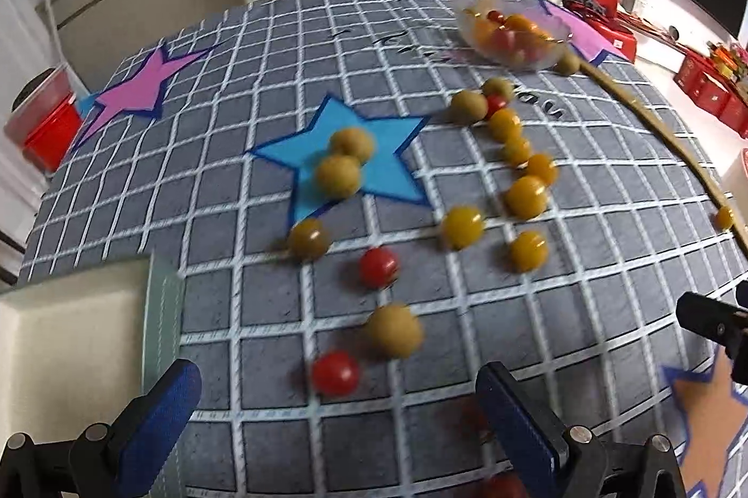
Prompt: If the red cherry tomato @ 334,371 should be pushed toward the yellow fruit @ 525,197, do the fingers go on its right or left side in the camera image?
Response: left

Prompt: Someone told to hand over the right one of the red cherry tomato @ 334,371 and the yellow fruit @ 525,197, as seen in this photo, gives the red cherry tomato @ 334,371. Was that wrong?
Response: yes

